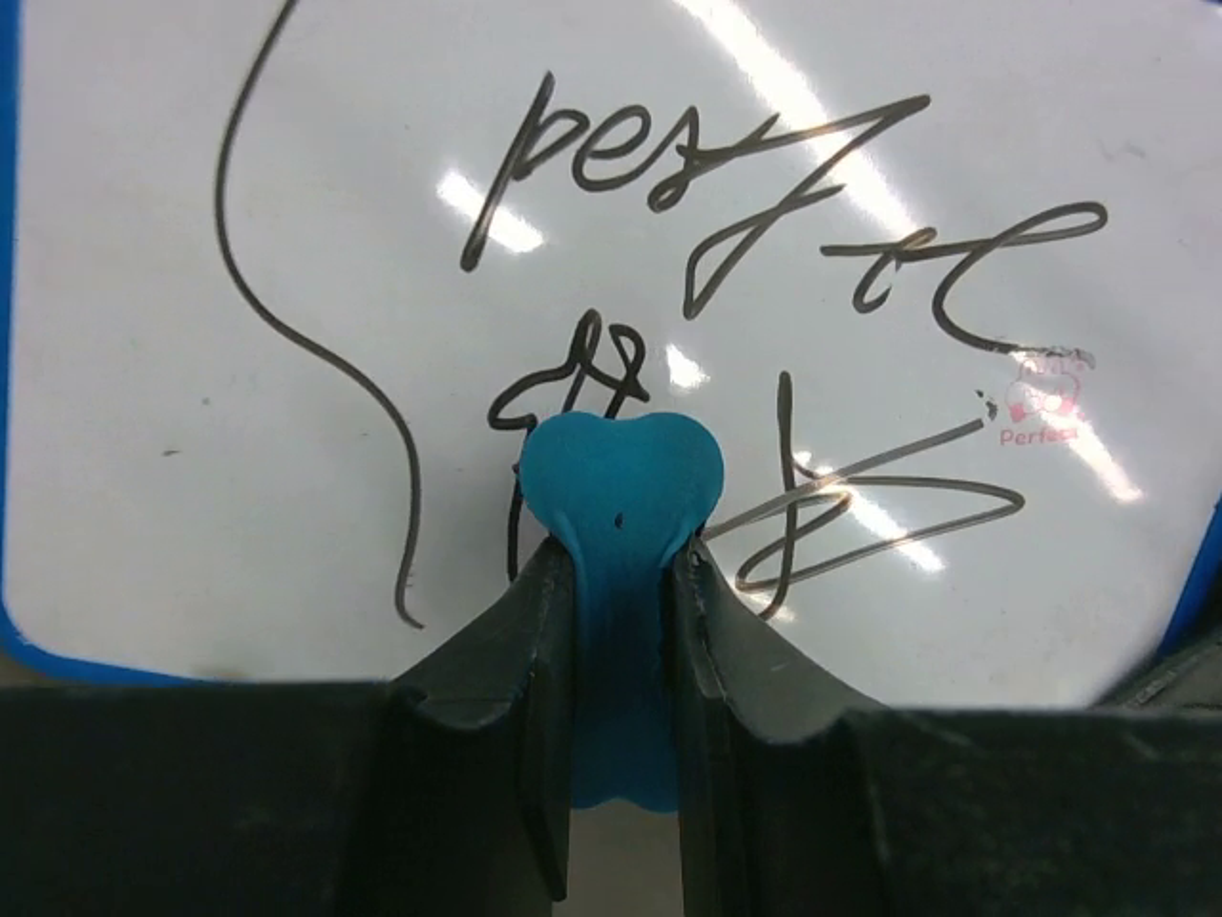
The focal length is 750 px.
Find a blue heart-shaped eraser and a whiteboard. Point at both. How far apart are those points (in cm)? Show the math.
Blue heart-shaped eraser: pixel (621, 484), depth ≈ 13.2 cm
Whiteboard: pixel (174, 402), depth ≈ 17.8 cm
Offset across the image ≈ 10.9 cm
Depth offset = 17.8 − 13.2 = 4.6 cm
Distance = √(offset across the image² + depth offset²) = √(10.9² + 4.6²) = 11.8 cm
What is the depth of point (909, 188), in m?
0.172
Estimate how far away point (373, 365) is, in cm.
17.8
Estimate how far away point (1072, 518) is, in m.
0.191
